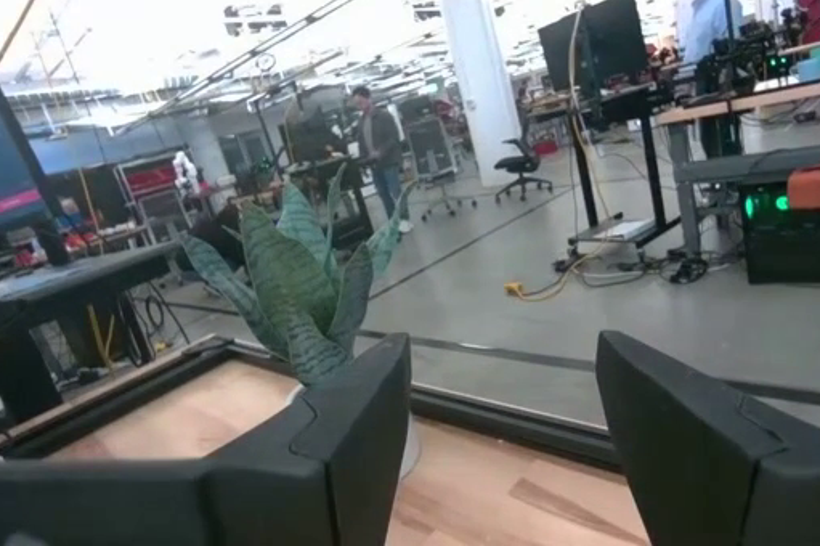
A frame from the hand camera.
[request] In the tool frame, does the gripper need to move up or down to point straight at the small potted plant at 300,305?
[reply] down
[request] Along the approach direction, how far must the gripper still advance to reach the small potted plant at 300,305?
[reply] approximately 23.8 cm
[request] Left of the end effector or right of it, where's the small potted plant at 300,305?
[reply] left
